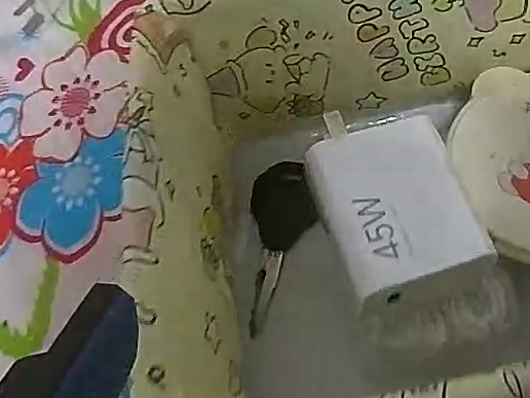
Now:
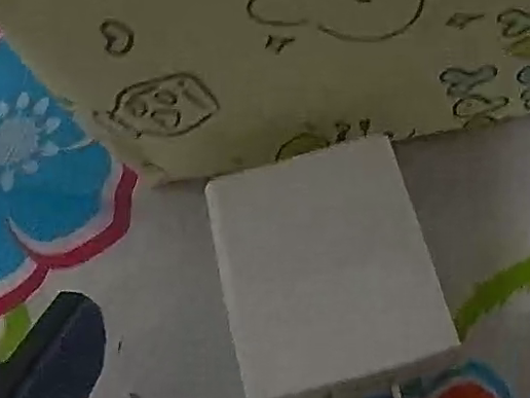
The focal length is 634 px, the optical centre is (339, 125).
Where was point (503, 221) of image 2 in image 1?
out of view
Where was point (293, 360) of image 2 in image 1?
out of view
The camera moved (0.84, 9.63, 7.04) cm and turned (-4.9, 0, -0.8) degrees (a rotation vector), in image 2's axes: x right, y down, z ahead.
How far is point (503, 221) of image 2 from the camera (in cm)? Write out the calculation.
Match in image 1: out of view, so can't triangulate
Estimated depth ≈ 13.7 cm
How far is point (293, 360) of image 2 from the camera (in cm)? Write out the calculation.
Match in image 1: out of view, so can't triangulate
Estimated depth ≈ 10.5 cm
